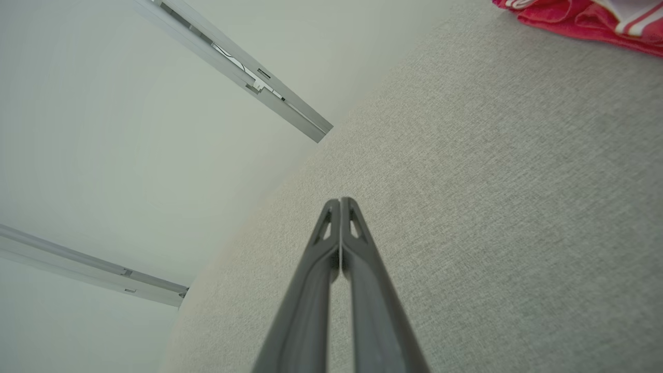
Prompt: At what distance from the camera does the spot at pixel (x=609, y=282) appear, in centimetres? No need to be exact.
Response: Depth: 11 cm.

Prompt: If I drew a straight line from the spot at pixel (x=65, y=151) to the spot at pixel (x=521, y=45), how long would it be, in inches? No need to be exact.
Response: approx 43 in

